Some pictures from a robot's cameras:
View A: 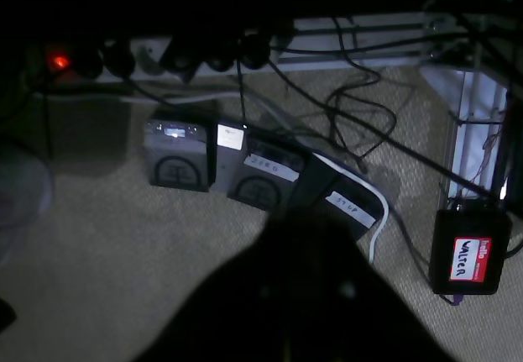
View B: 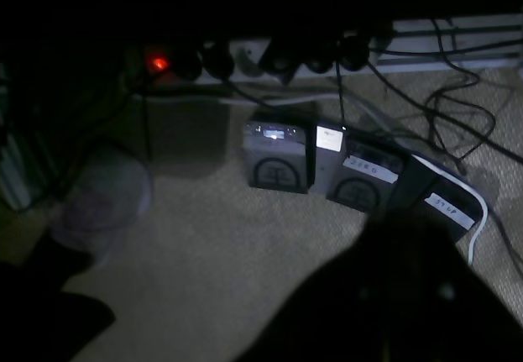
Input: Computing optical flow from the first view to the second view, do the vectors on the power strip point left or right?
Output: right
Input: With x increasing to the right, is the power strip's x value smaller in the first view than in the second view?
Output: yes
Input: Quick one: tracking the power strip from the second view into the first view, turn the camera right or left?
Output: left
